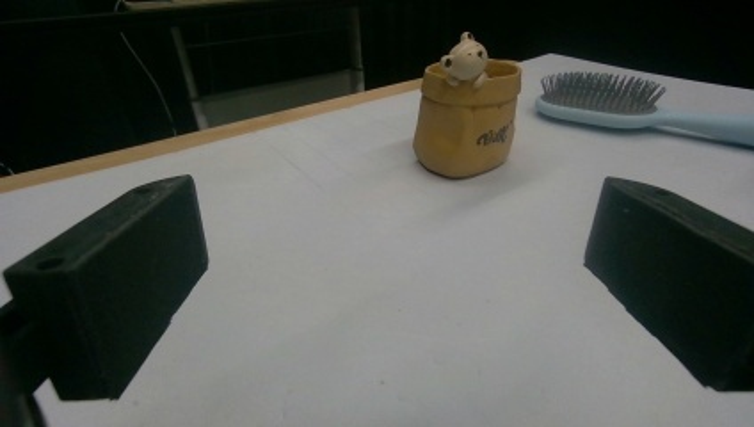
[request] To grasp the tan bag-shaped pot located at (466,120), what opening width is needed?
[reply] 74 mm
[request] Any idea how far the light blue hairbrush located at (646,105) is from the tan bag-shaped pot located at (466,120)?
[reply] 217 mm
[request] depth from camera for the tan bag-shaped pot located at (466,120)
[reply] 286 mm
